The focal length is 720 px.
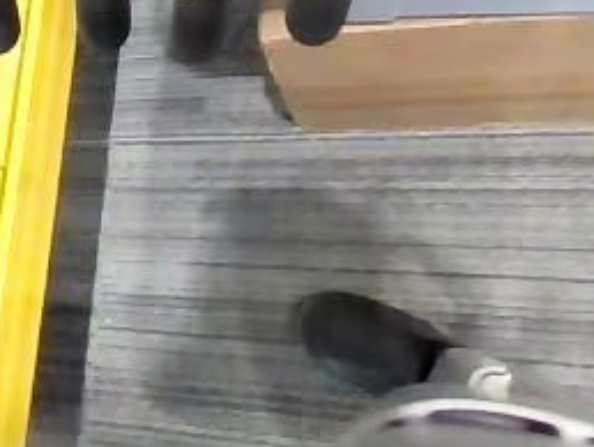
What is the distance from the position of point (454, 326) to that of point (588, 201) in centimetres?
12.8

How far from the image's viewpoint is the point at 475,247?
0.586 metres

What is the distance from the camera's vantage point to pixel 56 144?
432 mm

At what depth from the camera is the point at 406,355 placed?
56.0 centimetres

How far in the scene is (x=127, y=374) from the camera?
0.611 metres

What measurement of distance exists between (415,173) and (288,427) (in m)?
0.217

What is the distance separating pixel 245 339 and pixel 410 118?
21.4cm

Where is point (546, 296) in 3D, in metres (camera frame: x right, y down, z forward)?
(0.168, 0.048, 0.575)

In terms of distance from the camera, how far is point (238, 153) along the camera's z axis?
2.042 ft

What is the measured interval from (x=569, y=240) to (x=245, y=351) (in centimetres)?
24.7

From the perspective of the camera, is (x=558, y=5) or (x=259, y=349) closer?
(x=558, y=5)

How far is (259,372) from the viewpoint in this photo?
595mm

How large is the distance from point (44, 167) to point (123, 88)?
238mm

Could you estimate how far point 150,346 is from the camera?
2.013 ft

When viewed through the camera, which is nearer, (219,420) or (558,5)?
(558,5)

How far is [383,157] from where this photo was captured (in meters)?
0.604

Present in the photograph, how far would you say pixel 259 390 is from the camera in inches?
23.34

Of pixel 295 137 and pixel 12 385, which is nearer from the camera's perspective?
pixel 12 385

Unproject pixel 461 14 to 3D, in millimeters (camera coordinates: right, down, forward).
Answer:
(87, -115, 423)

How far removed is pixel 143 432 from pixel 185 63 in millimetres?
317

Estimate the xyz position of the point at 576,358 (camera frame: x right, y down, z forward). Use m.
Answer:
(0.182, 0.089, 0.568)
